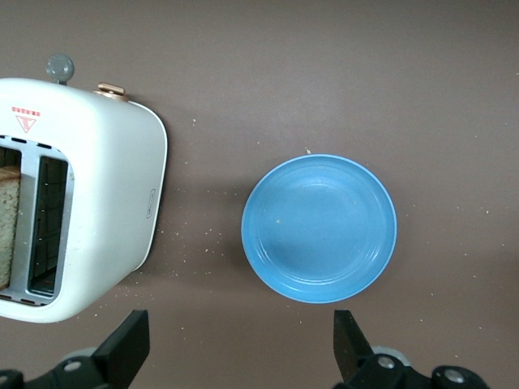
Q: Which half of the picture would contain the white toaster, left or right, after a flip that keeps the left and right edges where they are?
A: Left
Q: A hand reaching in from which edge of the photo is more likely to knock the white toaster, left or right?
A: Left
